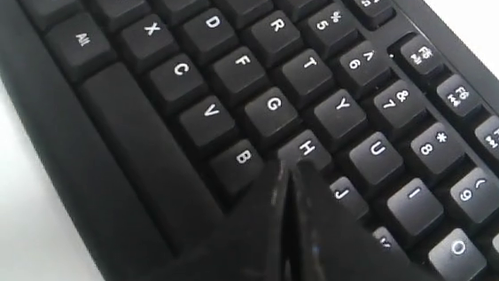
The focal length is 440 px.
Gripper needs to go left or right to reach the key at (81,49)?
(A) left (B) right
(A)
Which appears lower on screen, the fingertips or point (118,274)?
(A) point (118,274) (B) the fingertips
(A)
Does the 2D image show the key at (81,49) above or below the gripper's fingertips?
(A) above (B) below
(A)
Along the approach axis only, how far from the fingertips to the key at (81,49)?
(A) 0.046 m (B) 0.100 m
(A)
